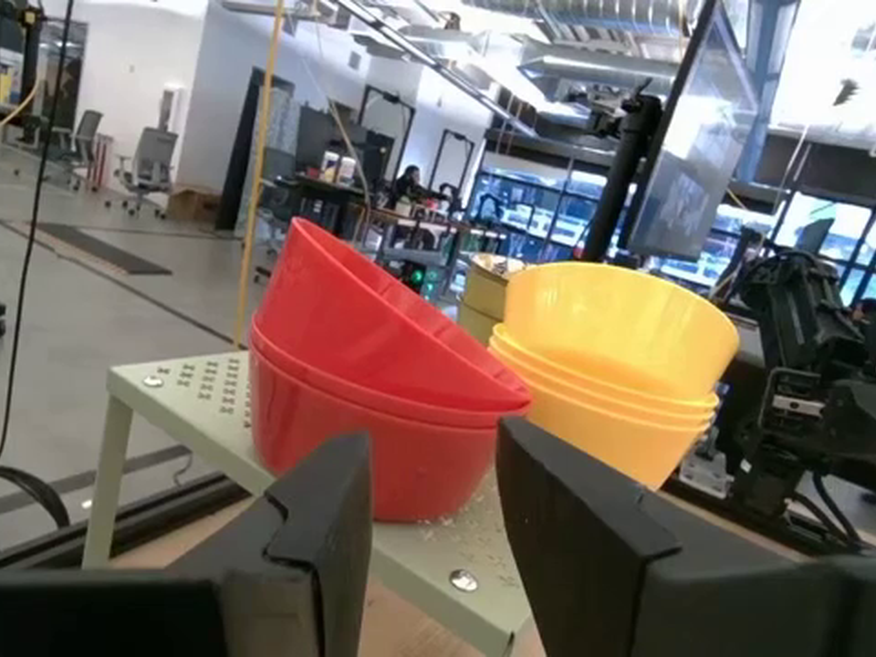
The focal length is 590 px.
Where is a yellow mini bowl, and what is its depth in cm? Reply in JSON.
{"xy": [614, 322], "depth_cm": 26.5}
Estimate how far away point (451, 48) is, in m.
5.09
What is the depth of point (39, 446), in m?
1.90
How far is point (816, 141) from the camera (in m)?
4.50
